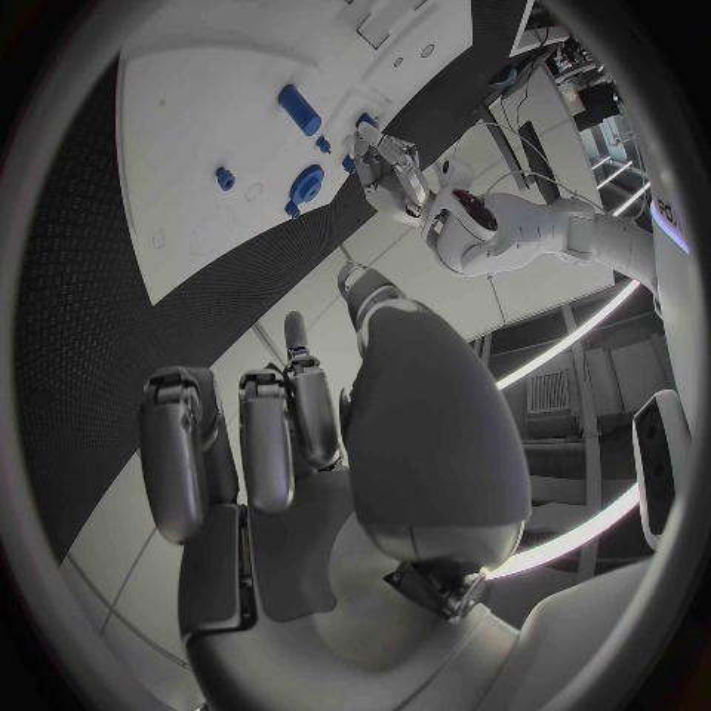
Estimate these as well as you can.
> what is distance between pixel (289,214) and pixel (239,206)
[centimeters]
11.1 cm
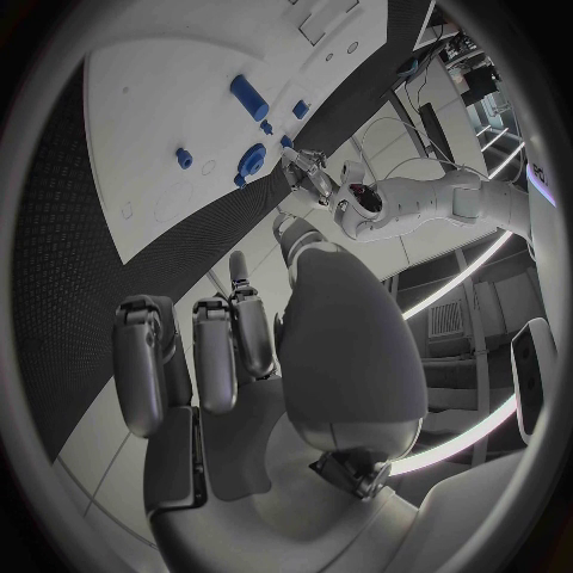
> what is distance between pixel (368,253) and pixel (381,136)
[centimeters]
88.1 cm
